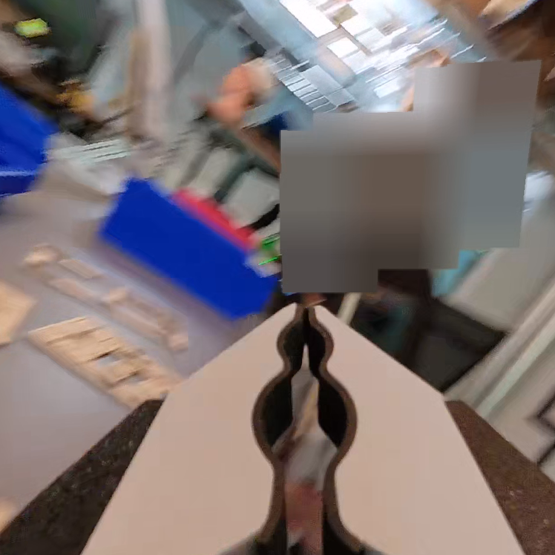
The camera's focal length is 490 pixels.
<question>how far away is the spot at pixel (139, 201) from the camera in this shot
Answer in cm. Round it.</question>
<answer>78 centimetres.</answer>
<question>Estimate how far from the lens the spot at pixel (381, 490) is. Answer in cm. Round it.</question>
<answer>7 centimetres.</answer>
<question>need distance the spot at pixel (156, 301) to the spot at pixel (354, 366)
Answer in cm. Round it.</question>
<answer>56 centimetres.</answer>
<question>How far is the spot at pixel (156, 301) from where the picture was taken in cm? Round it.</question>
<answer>64 centimetres.</answer>
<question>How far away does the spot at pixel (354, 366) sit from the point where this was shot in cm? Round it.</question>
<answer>10 centimetres.</answer>
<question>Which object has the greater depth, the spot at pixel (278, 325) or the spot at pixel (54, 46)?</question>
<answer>The spot at pixel (54, 46).</answer>
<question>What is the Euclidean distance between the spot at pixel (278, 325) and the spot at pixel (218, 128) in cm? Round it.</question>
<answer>311 centimetres.</answer>
